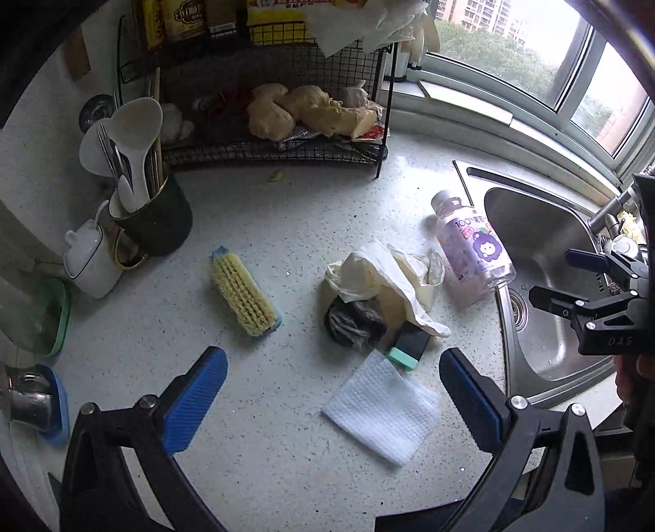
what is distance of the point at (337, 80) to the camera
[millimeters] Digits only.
281
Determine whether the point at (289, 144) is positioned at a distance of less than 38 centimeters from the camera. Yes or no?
yes
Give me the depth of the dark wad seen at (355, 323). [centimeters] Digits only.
20.7
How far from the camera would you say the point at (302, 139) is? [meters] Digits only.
0.287
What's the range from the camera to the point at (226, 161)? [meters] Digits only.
0.340
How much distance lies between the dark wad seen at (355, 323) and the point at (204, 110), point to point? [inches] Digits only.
14.4
